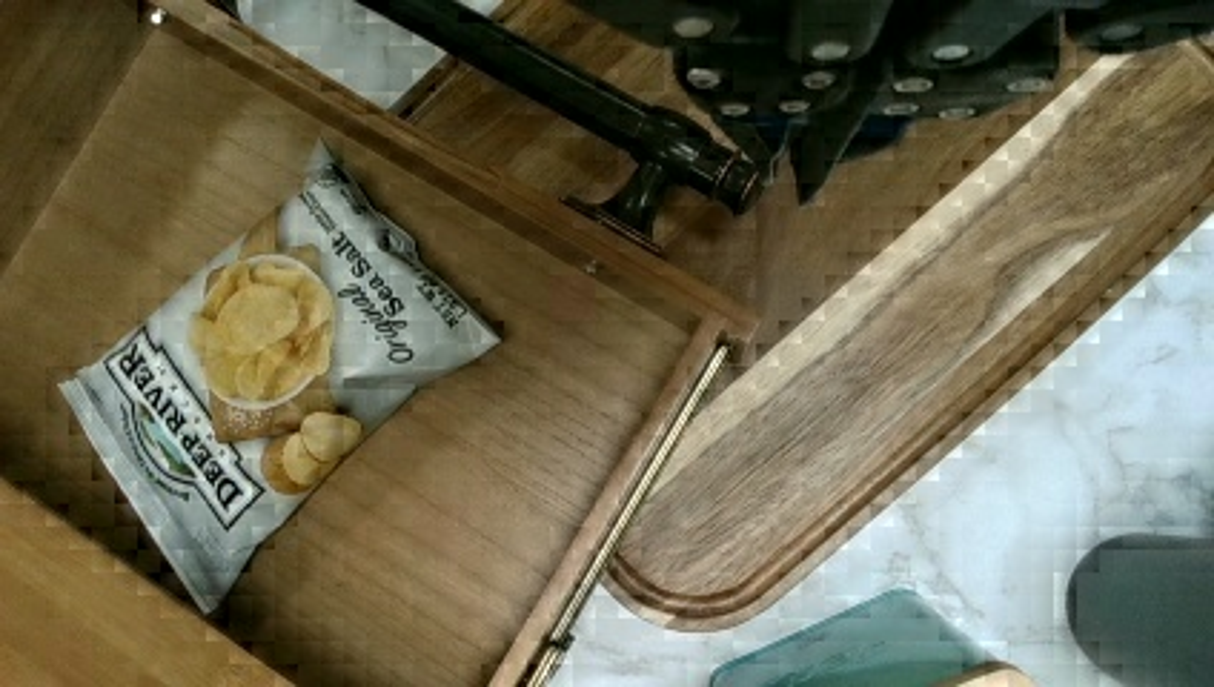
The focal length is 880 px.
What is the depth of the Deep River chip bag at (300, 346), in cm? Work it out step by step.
Physical span ≈ 18.1 cm
Opposite edges: (131, 502), (412, 245)
Apparent span = √((412 − 131)² + (502 − 245)²) = 381 px
Distance from the camera = focal length × physical span ÷ apparent span = 880 × 18.1 ÷ 381 = 41.8 cm
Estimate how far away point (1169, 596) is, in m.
0.345
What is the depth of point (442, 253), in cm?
43.4
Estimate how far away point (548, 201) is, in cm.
34.9
